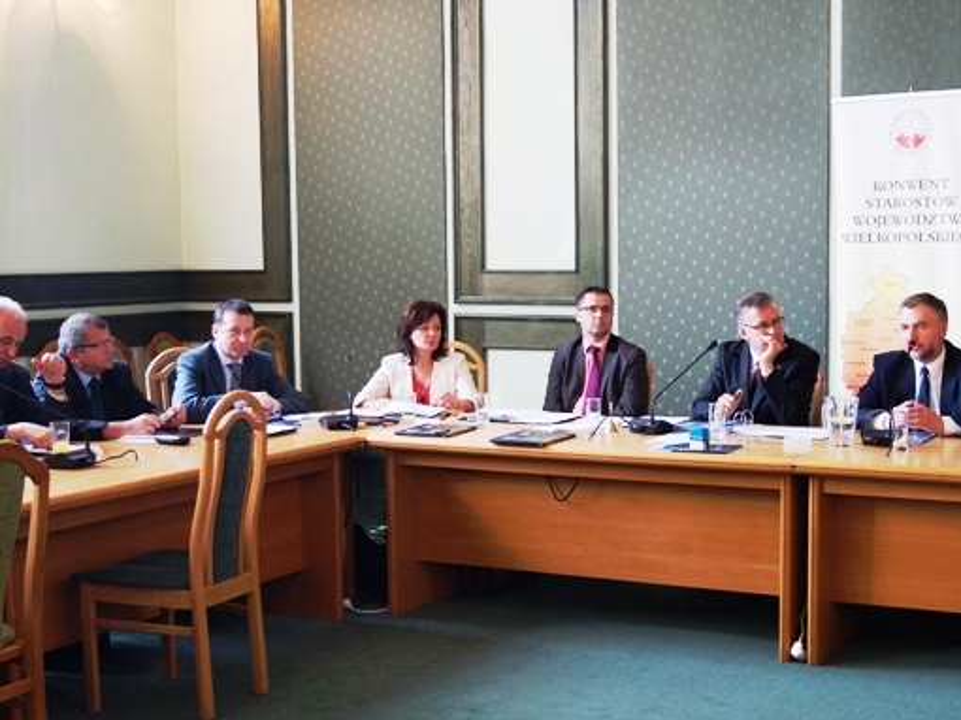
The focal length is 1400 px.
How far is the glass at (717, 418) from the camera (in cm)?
582.4
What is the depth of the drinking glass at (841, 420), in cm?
575.0
